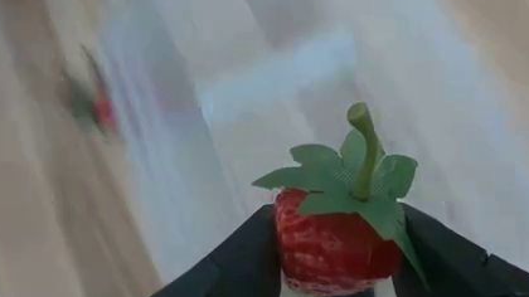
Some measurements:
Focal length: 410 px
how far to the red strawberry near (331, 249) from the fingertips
0.023 meters
